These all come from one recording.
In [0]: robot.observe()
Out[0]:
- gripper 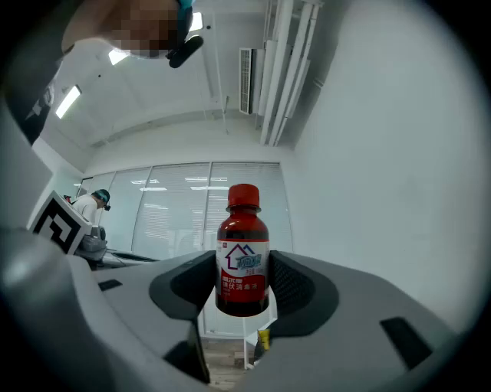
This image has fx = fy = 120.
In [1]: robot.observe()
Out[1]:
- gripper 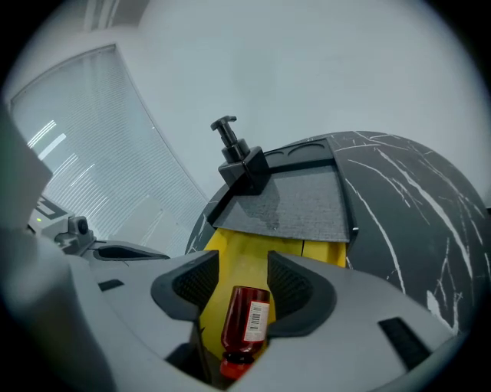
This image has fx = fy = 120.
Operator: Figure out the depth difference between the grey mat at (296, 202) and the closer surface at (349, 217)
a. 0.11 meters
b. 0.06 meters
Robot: b
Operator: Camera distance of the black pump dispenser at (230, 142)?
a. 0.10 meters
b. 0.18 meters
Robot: b
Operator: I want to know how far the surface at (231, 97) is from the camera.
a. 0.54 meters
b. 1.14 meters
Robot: a
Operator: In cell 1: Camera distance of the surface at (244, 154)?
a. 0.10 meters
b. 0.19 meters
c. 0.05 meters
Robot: b
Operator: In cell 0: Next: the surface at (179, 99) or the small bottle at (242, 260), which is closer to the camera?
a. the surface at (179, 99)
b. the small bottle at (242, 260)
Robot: b
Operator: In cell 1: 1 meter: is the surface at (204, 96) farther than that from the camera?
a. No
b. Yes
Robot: a
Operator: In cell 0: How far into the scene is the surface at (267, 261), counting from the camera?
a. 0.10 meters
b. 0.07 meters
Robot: a
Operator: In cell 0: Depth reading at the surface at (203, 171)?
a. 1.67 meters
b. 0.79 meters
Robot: a
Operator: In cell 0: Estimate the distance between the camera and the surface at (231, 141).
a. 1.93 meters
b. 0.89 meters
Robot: a
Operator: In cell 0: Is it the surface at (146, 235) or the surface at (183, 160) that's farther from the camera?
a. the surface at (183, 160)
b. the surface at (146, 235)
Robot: a
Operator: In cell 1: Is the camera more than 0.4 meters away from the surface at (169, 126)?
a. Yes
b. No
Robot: a
